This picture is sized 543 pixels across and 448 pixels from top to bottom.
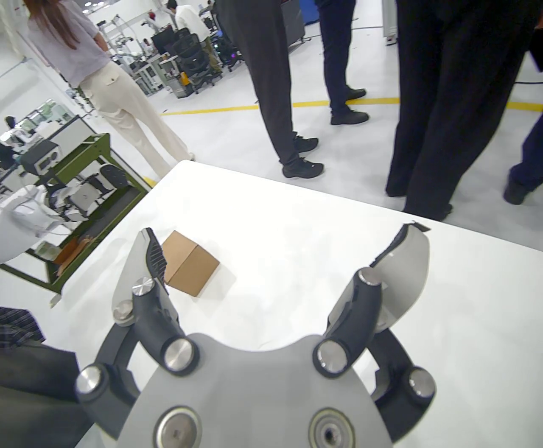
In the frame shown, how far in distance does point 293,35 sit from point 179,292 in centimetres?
336.7

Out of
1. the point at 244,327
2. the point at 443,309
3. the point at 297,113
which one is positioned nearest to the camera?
the point at 443,309

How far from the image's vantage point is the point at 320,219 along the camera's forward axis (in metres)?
0.40

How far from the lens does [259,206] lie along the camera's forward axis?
489 millimetres

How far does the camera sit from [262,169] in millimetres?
1521

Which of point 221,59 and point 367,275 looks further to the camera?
point 221,59

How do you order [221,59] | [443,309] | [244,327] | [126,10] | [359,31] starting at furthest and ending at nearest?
[126,10] > [221,59] > [359,31] > [244,327] > [443,309]

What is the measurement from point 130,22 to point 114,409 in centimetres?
635.7

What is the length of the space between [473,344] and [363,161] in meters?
1.13

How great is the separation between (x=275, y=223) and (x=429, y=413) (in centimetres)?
35.6

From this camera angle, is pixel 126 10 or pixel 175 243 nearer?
pixel 175 243

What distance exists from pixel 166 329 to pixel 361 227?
1.158 feet

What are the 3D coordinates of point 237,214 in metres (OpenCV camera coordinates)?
(-0.071, 0.007, 0.499)

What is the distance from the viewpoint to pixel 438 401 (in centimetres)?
19.3

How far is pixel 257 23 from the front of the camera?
0.70 meters

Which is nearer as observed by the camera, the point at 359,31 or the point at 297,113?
the point at 297,113

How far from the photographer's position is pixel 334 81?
4.203 feet

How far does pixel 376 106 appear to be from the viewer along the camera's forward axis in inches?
58.18

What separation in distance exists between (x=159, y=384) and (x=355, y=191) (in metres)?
1.15

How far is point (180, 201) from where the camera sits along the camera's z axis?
2.050 feet

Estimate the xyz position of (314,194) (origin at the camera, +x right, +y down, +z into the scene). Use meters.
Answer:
(0.104, -0.039, 0.447)

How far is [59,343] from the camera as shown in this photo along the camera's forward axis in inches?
18.13

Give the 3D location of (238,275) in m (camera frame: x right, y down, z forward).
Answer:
(-0.055, 0.124, 0.397)
